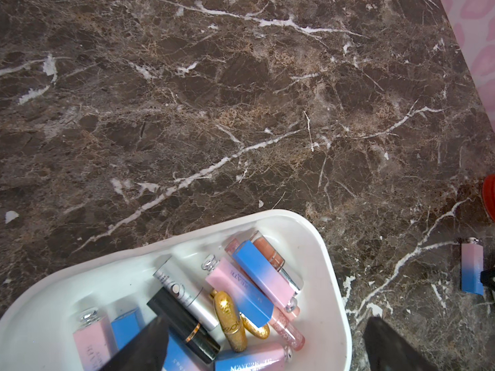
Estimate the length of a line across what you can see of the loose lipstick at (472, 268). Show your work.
True size ≈ 8.3 cm
Edge pixels: (472, 237), (472, 293)
Size in the image = 293 - 237 = 56 px
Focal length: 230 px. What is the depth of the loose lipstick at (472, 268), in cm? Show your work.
Distance from the camera = focal length * true size / size in the image = 230 * 8.3 / 56 = 34.1 cm
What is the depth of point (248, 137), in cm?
28.1
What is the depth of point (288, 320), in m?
0.245
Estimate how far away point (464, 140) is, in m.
0.415
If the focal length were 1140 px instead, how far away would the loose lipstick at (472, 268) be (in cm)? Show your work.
Distance from the camera = focal length * true size / size in the image = 1140 * 8.3 / 56 = 169.0 cm
